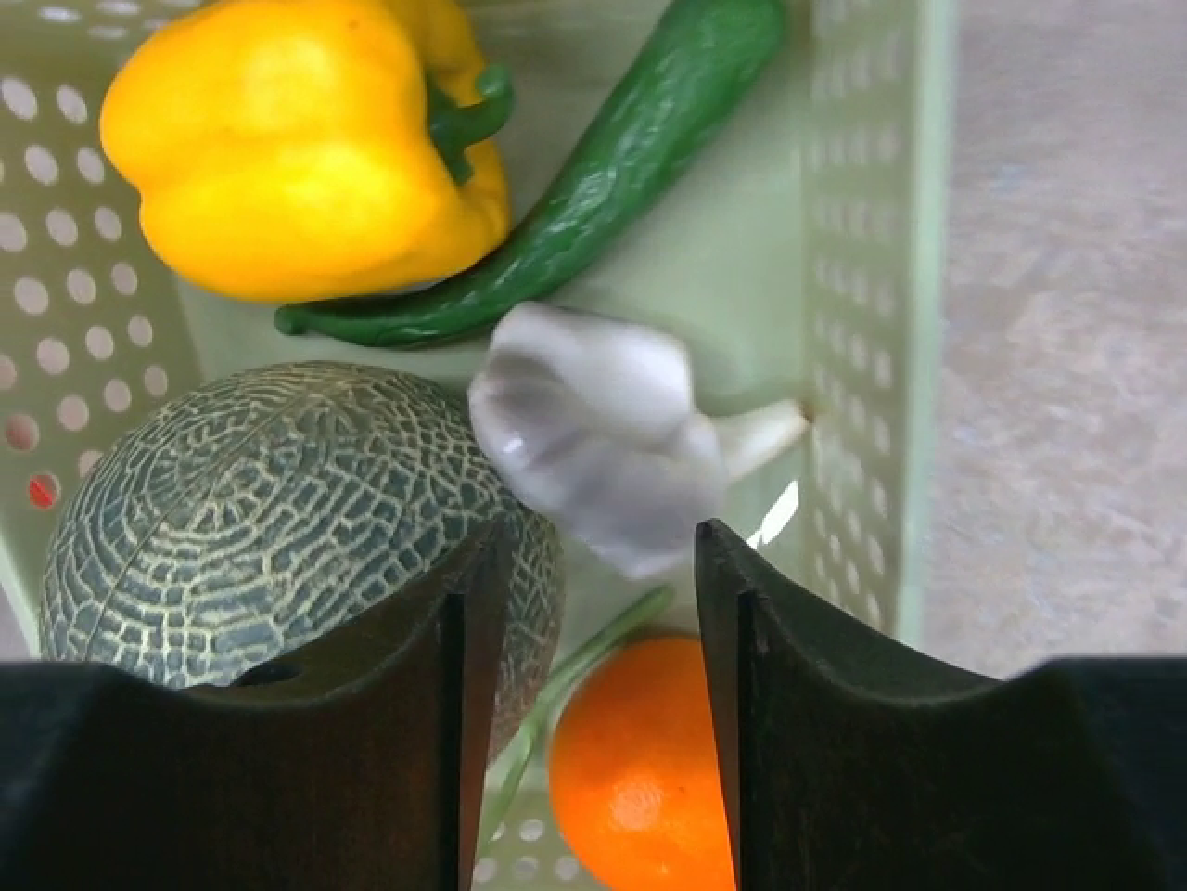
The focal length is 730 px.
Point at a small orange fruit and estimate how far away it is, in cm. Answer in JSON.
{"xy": [633, 760], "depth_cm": 20.2}
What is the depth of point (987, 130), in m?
0.199
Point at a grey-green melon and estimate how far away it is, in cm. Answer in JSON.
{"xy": [279, 502], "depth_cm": 13.7}
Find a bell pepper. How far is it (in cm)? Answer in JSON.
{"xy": [303, 143], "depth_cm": 14.4}
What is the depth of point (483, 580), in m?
0.116
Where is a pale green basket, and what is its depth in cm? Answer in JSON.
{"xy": [792, 258], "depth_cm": 21.1}
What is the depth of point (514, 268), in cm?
18.9
